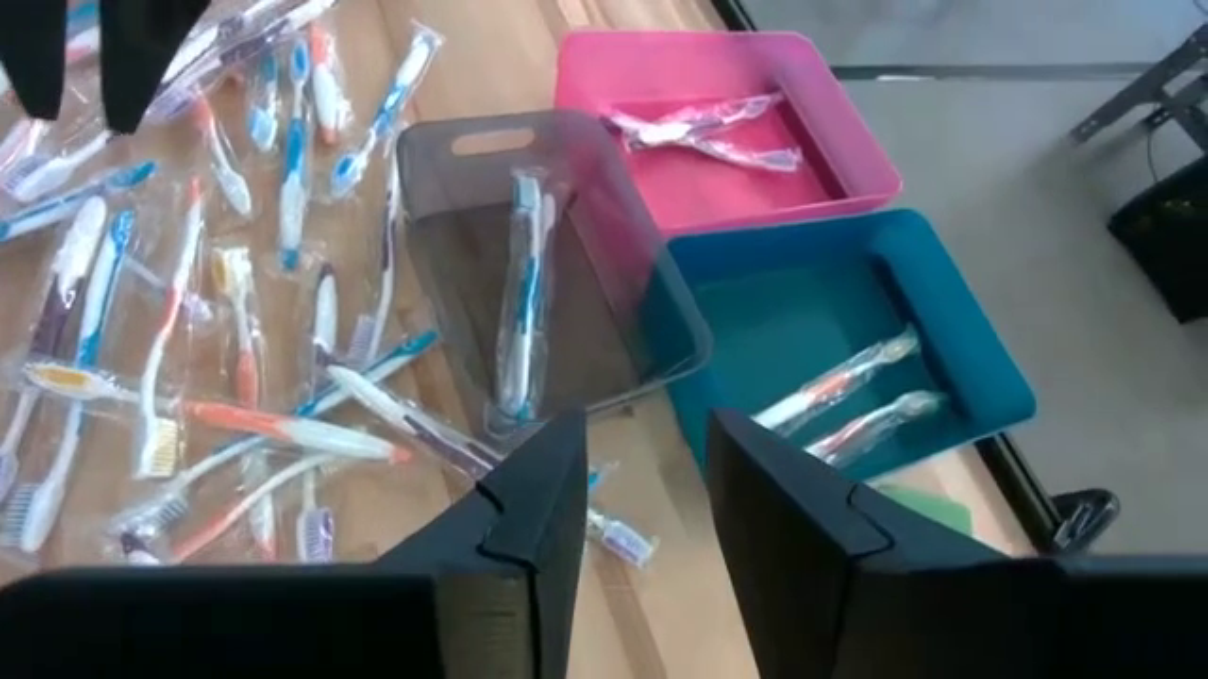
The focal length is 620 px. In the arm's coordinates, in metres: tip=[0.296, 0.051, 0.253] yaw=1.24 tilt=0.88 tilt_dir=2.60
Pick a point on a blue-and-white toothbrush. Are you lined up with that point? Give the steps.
Blue-and-white toothbrush: pixel (34, 510)
Where the gripper would land if lowered straight down: (504, 590)
Error right in the image ≈ -0.225 m
Error up in the image ≈ 0.027 m
Image right, in the arm's axes = (cos(yaw), sin(yaw)) = (cos(1.24), sin(1.24)) = (0.325, 0.946)
Image up, in the arm's axes = (-sin(yaw), cos(yaw)) = (-0.946, 0.325)
Move = error right · image right + error up · image up = -0.225 · (0.325, 0.946) + 0.027 · (-0.946, 0.325) = (-0.099, -0.204) m
Goal = tip + move = (0.296, 0.051) + (-0.099, -0.204) = (0.197, -0.153) m
Distance to move = √((-0.099)² + (-0.204)²) = 0.227 m
Lined up (within 0.02 m)? 0.227 ≥ 0.02, so no
